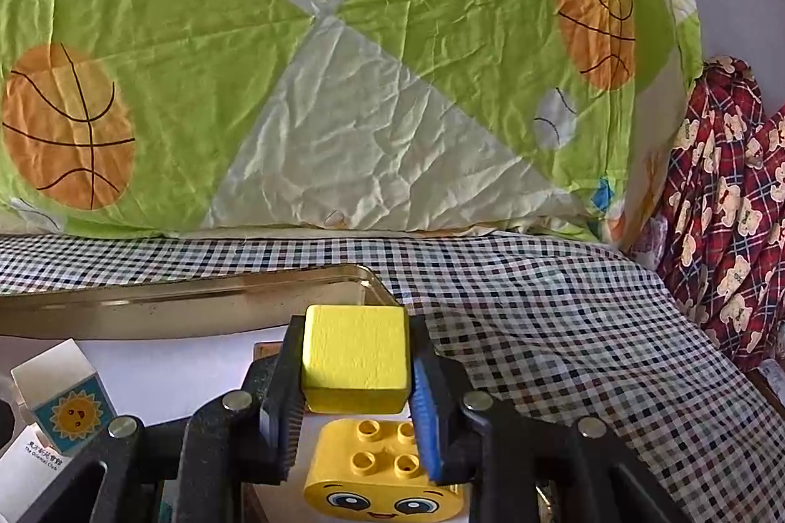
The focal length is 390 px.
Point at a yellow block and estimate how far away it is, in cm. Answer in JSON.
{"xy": [357, 363], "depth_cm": 9.7}
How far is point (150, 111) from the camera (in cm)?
28.5
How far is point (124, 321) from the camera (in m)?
0.208
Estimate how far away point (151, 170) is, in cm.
30.5
